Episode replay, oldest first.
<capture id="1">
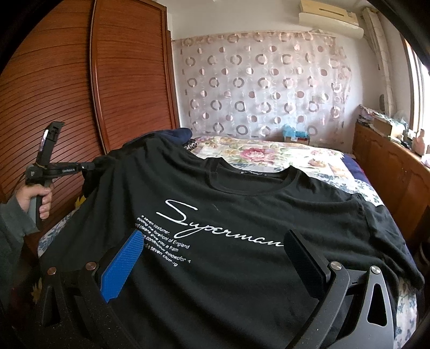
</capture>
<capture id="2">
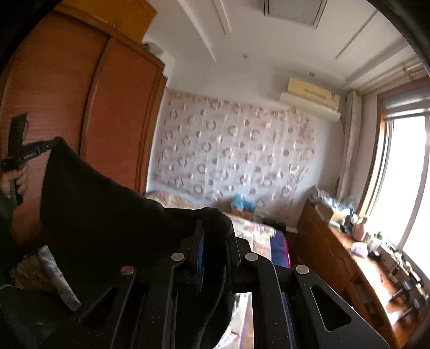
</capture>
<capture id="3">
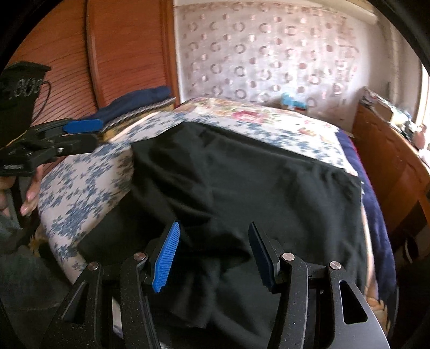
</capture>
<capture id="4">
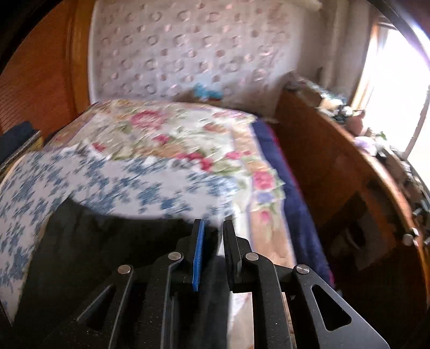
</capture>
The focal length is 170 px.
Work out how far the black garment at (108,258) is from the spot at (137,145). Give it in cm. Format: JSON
{"answer_cm": 71.6}
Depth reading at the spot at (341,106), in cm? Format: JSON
{"answer_cm": 111.1}
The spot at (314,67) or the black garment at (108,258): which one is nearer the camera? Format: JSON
{"answer": "black garment at (108,258)"}
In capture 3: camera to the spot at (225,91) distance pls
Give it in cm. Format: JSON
{"answer_cm": 194.2}
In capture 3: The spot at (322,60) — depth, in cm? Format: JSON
{"answer_cm": 119.4}
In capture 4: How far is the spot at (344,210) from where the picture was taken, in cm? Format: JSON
{"answer_cm": 91.5}
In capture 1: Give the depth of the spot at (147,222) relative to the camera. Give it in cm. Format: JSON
{"answer_cm": 27.3}
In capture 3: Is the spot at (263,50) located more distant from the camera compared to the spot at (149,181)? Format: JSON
{"answer": true}
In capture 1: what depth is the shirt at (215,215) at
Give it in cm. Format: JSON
{"answer_cm": 30.1}
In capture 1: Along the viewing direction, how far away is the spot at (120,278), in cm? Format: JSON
{"answer_cm": 7.0}
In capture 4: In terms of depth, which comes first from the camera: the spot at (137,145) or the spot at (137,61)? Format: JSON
{"answer": "spot at (137,145)"}
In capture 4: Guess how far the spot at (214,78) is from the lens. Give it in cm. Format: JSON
{"answer_cm": 159.0}
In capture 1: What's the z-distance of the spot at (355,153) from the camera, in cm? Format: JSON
{"answer_cm": 152.6}
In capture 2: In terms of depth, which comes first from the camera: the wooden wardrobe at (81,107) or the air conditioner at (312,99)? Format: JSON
{"answer": "wooden wardrobe"}
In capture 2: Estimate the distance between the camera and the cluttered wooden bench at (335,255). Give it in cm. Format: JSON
{"answer_cm": 109.5}
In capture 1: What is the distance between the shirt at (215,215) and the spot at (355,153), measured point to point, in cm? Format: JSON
{"answer_cm": 220.3}
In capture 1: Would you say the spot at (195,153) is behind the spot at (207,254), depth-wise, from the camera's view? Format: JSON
{"answer": true}
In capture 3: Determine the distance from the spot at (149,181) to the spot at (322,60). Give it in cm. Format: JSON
{"answer_cm": 215.5}
